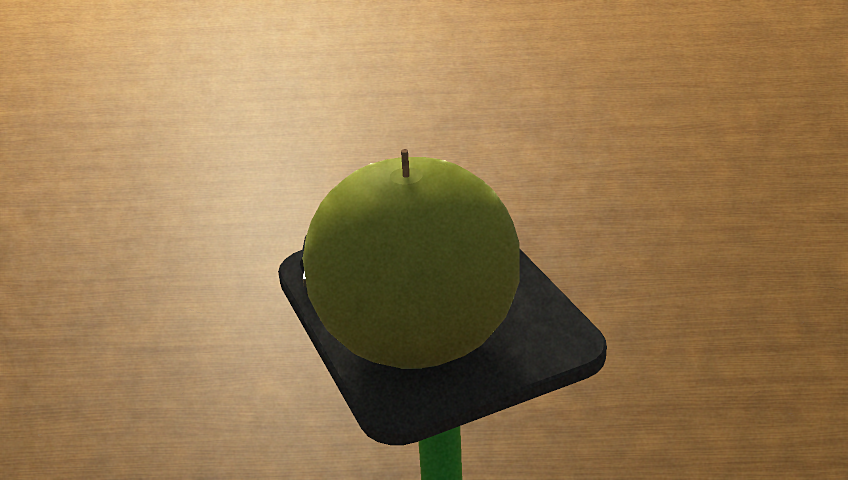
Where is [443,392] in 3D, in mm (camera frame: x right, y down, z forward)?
(7, 57, 360)

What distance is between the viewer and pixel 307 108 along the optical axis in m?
1.006

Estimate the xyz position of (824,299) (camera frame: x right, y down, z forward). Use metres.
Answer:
(0.294, 0.044, 0.708)

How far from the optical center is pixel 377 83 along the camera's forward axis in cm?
104.8

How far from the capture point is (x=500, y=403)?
1.175 ft

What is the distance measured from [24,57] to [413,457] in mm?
810

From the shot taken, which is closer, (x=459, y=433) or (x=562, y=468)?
(x=459, y=433)

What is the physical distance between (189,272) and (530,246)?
0.905ft

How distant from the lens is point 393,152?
92.0 cm

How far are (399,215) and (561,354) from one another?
0.304 ft

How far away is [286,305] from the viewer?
2.405 feet

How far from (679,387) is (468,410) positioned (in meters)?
0.327

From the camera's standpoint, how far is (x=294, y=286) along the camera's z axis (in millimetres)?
419

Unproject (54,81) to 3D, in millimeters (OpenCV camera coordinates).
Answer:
(-419, -180, 1093)

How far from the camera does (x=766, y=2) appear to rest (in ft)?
3.889

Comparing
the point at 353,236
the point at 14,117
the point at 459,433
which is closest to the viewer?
the point at 353,236

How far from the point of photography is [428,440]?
1.444 ft

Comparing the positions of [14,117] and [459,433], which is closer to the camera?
[459,433]

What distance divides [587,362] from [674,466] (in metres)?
0.249

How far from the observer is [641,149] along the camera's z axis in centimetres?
90.2

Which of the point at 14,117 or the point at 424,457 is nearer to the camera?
the point at 424,457

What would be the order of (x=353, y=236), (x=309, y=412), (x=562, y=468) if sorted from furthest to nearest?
(x=309, y=412) → (x=562, y=468) → (x=353, y=236)

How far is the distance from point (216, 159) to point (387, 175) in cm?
61.2
